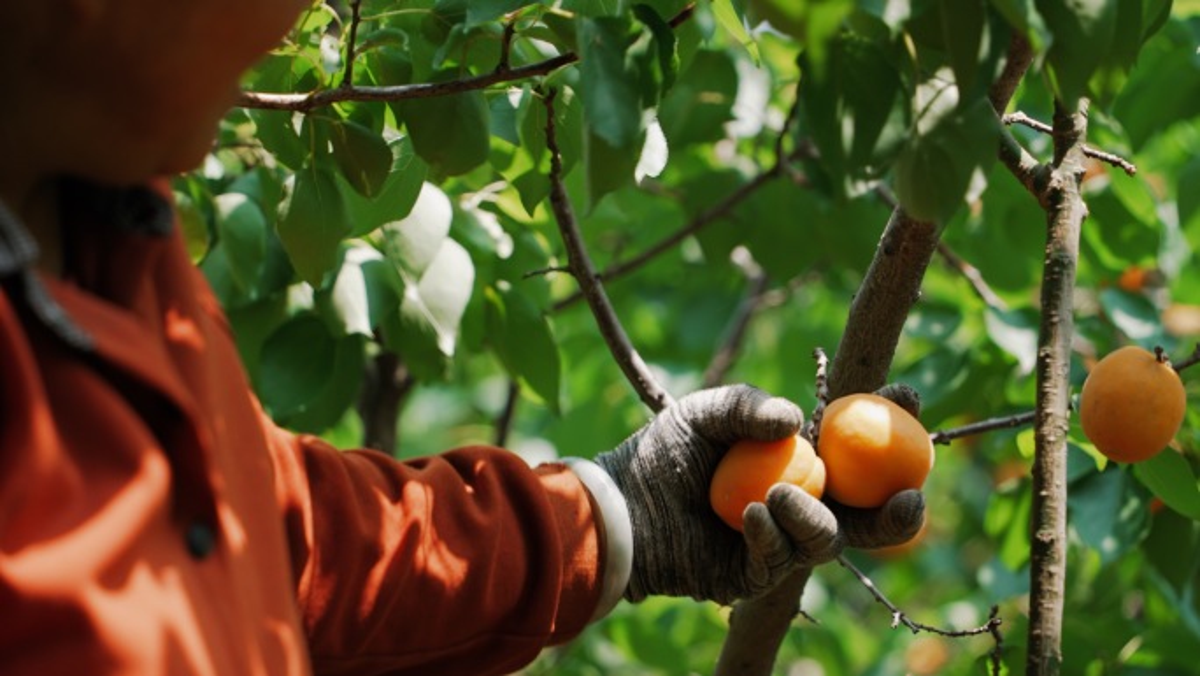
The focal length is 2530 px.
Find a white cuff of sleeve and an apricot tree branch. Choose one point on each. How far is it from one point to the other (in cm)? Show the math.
White cuff of sleeve: pixel (609, 532), depth ≈ 133.0 cm
Apricot tree branch: pixel (399, 90), depth ≈ 124.9 cm
Offset across the image ≈ 24.8 cm
Depth offset = 133.0 − 124.9 = 8.1 cm
Total distance = √(offset across the image² + depth offset²) = √(24.8² + 8.1²) = 26.1 cm
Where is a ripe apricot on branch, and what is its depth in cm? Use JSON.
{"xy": [872, 450], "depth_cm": 125.8}
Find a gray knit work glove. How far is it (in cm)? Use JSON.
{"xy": [692, 522], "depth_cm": 134.8}
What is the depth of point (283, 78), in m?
1.347
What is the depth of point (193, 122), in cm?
102.0
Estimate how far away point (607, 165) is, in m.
1.125
